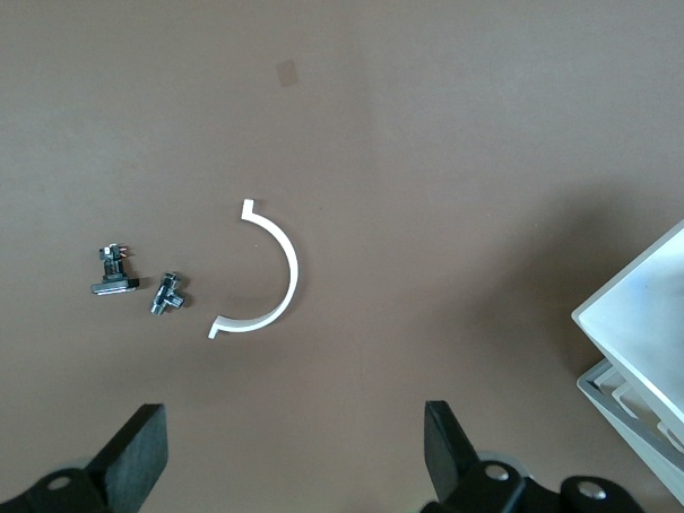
How far does the TCP still need to travel forward to reach the level of the white curved clip located at [223, 323] (cm)? A rough figure will do.
42 cm
For the next grasp on the white curved clip located at [223, 323], shift left or shift right?
left
